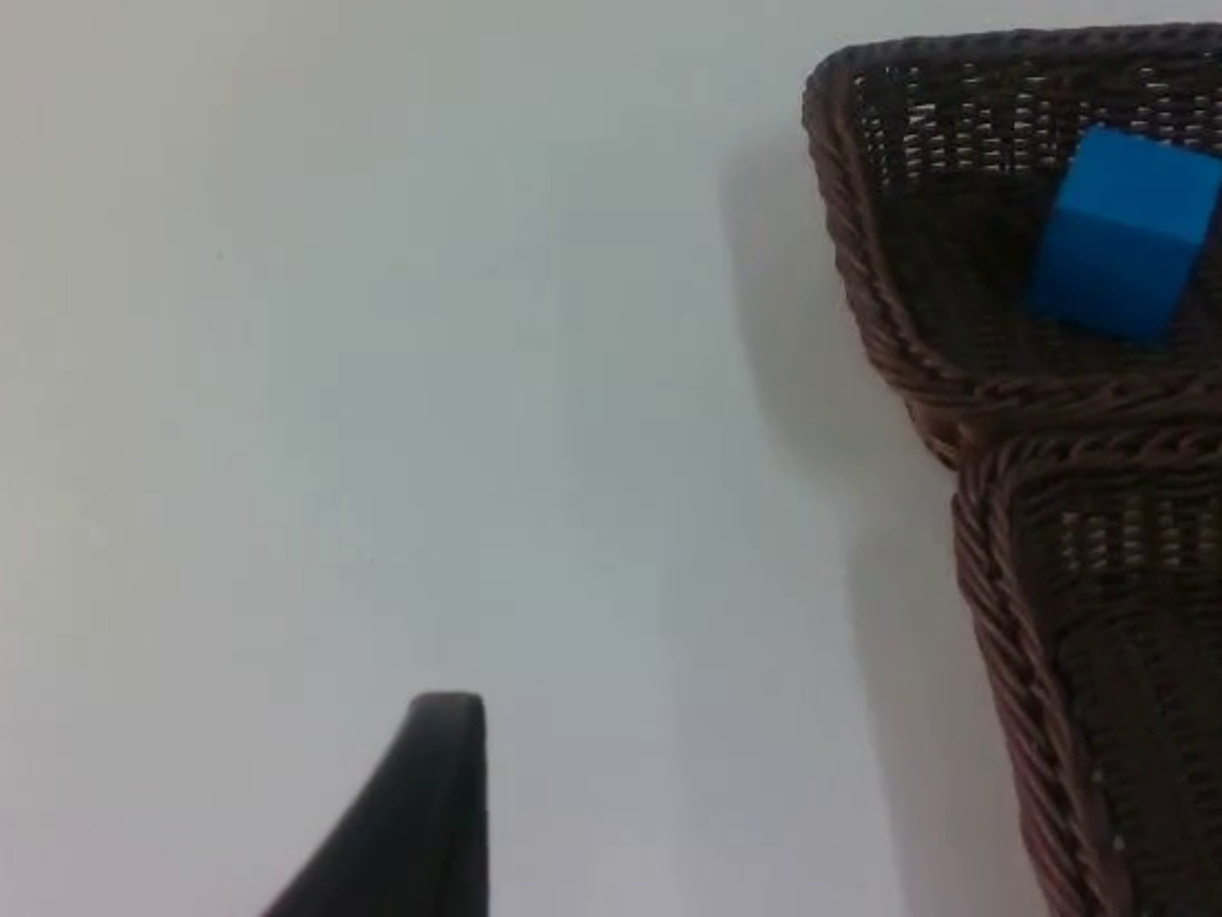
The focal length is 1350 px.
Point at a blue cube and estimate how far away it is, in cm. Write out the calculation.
Position in the image: (1128, 235)
Opposite edges: (1092, 330), (1157, 137)
Span in pixels = √((1157 − 1092)² + (330 − 137)²) = 204 px
Physical span ≈ 7.1 cm
Distance = focal length × physical span / span in pixels = 1350 × 7.1 / 204 = 47.0 cm
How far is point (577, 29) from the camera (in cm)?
66.4
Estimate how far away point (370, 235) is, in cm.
57.4
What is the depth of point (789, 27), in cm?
66.0
